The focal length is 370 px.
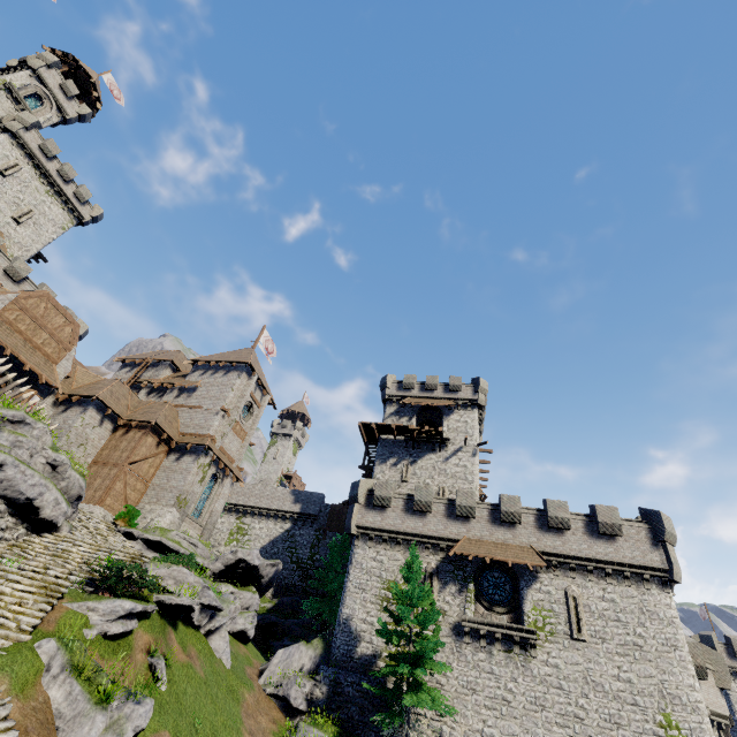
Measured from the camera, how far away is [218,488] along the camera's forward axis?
31844mm

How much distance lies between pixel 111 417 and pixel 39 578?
18.8 meters

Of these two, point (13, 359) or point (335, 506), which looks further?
point (335, 506)

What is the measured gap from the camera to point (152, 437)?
28.7m

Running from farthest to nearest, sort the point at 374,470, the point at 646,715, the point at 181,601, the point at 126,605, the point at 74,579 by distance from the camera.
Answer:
the point at 374,470 > the point at 646,715 > the point at 181,601 > the point at 74,579 > the point at 126,605

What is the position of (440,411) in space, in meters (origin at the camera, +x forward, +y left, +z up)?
(39.66, -7.75, -4.65)

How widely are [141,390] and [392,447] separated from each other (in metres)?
25.2

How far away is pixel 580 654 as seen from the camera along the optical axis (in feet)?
67.4

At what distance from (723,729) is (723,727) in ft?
0.37

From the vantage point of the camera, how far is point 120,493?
26094 mm

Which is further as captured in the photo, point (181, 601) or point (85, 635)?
point (181, 601)

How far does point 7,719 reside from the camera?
8.34 meters

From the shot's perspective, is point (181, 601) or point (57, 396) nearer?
point (181, 601)

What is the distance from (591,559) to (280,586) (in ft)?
94.9

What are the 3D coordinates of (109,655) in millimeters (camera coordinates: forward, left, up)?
(12273, 8611, -9569)

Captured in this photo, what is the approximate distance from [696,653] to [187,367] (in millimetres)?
47642

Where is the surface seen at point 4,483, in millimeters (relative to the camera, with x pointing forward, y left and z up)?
(14773, 14612, -4594)

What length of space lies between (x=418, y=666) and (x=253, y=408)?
1015 inches

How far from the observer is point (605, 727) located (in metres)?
18.6

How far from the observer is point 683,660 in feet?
64.6

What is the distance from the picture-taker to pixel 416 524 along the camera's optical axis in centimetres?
2622

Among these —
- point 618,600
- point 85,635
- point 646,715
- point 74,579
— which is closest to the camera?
point 85,635

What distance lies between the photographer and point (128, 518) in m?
24.5
